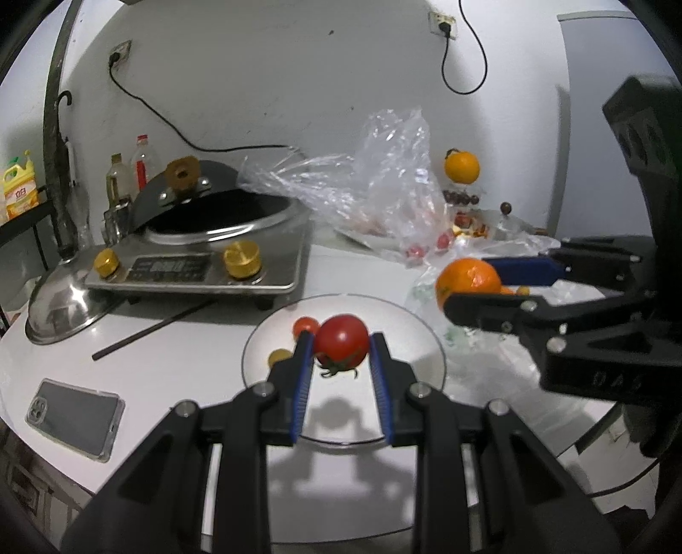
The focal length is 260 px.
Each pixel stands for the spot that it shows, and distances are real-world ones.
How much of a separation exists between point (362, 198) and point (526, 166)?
72.8 cm

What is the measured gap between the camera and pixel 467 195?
617mm

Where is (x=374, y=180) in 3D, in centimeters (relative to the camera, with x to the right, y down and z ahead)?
(5.4, -14.7, 38.5)

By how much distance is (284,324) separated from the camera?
261 mm

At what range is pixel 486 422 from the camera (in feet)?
0.199

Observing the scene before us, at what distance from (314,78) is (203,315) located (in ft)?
2.034

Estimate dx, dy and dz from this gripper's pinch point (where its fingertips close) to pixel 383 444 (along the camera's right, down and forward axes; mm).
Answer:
(34, 94, 37)

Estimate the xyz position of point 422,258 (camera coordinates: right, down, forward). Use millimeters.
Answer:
(140, -29, 428)

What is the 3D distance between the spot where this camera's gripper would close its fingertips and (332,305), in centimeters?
15.7

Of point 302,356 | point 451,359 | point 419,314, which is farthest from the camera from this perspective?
point 419,314

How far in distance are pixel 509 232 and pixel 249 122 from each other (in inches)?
26.27

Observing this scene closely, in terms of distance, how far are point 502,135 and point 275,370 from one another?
0.932 m

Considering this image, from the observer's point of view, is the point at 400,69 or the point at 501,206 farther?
the point at 400,69

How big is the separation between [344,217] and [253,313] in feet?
0.779

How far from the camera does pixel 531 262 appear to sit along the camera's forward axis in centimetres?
12.3

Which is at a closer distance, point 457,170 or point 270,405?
point 270,405

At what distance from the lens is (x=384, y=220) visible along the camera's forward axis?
1.435ft

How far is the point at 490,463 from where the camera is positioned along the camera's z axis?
4.8cm

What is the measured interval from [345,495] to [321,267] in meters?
0.341

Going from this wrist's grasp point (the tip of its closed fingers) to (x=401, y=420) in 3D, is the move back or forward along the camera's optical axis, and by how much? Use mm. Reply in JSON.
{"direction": "back", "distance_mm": 62}

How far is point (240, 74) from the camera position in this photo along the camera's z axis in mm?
500

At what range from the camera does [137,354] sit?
0.741ft

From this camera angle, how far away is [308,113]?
1.909ft

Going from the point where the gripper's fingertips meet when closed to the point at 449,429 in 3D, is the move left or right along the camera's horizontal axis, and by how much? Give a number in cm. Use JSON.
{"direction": "right", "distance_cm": 3.0}

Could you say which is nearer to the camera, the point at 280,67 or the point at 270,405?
the point at 270,405

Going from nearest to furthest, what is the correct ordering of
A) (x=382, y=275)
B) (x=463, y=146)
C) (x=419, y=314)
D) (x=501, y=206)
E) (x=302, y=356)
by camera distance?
(x=302, y=356) < (x=419, y=314) < (x=382, y=275) < (x=501, y=206) < (x=463, y=146)

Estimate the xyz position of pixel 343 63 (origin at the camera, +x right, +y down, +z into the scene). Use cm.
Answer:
(1.1, -55.9, 52.2)
